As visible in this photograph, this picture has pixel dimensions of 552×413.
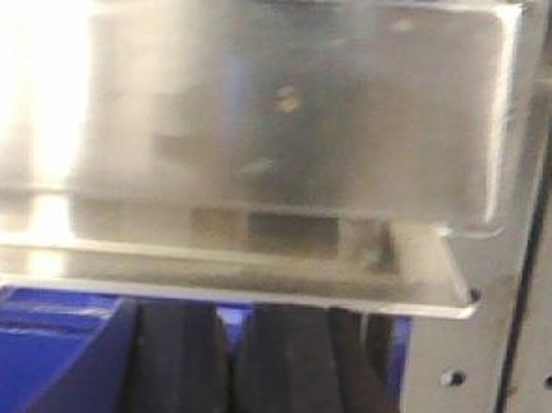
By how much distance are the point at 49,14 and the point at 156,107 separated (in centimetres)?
4.4

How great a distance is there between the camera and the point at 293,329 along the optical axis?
0.349 feet

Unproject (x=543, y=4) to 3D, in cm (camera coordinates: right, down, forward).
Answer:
(10.9, -8.3, 38.7)

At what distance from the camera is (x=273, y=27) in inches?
11.00

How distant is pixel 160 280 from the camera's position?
0.30m

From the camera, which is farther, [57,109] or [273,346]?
[57,109]

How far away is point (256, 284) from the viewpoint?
31.7 centimetres

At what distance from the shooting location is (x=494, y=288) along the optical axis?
462 millimetres

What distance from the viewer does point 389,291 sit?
30.7 cm

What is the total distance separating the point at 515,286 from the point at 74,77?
262 millimetres

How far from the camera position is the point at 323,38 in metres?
0.28

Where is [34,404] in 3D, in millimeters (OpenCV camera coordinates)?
(-23, 19, 88)

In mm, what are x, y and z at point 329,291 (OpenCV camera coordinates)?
(18, 29, 314)

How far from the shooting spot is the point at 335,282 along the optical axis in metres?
0.31

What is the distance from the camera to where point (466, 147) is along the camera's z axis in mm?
297

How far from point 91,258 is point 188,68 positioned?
0.07m

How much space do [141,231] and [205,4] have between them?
7.8 cm

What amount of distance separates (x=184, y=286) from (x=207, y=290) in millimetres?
14

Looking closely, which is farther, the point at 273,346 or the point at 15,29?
the point at 15,29

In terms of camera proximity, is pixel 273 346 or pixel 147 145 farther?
pixel 147 145

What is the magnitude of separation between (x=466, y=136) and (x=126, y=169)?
108 mm
